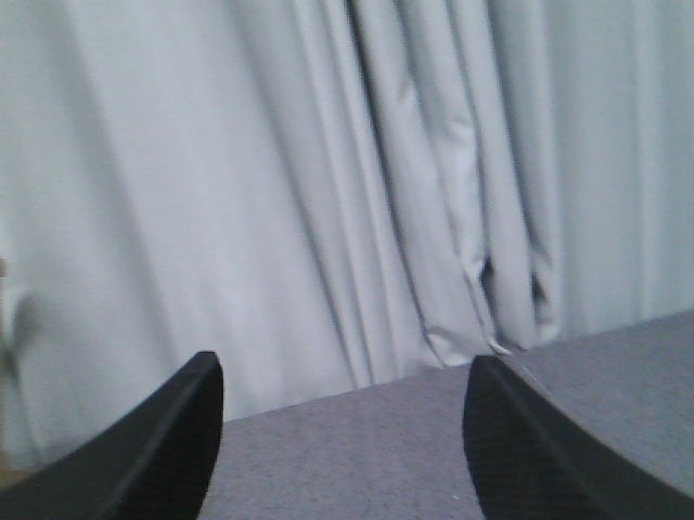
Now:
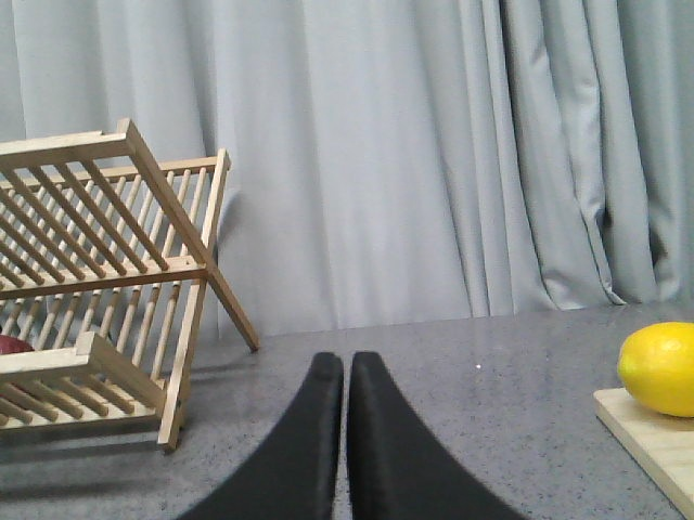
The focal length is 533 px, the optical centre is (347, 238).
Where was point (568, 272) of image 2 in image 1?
[450, 326]
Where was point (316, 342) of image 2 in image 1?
hidden
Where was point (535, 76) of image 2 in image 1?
[402, 116]
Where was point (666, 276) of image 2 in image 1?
[546, 320]
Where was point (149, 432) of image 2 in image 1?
out of view
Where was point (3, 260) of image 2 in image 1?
out of view
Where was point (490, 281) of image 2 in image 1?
[369, 347]
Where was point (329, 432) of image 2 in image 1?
on the gripper
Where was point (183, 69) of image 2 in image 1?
out of view
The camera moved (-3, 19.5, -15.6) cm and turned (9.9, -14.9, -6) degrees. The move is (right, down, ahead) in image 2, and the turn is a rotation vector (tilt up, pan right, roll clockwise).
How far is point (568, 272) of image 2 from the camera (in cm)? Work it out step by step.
Match in image 1: (450, 326)
Lens distortion: small
With the camera's turn undone = (450, 326) rotated by (-9.9, 14.9, 6) degrees = (598, 458)
Shift in y = 458 - 272 = 186 px
Pixels from centre = 458 - 238 = 220 px
Depth = (focal length * move down - pixels from centre * move ahead) / shift = (533 * 19.5 - 220 * (-15.6)) / 186 = (10393.5 - (-3432)) / 186 = 13825.5 / 186 = 74.3 cm
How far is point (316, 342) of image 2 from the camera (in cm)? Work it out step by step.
Match in image 1: hidden, so can't triangulate
Estimated depth ≈ 73.2 cm
